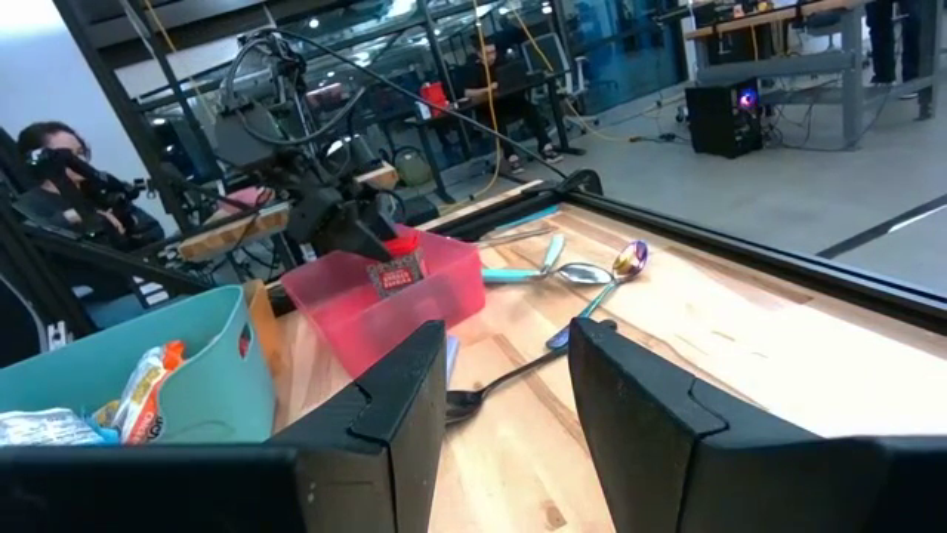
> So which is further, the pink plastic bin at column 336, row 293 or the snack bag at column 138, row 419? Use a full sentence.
When the pink plastic bin at column 336, row 293 and the snack bag at column 138, row 419 are compared by camera distance, the farther is the pink plastic bin.
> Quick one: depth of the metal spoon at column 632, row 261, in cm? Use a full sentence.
The estimated depth of the metal spoon at column 632, row 261 from the camera is 49.8 cm.
